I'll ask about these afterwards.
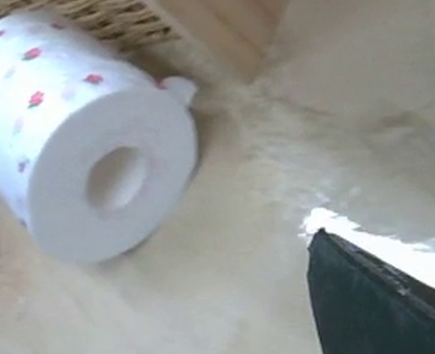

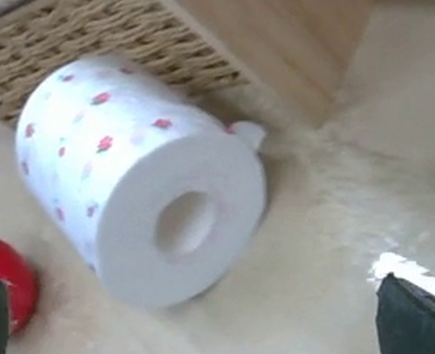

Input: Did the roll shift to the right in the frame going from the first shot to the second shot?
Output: yes
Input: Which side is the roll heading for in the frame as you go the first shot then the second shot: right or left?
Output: right
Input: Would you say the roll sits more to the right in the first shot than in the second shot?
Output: no
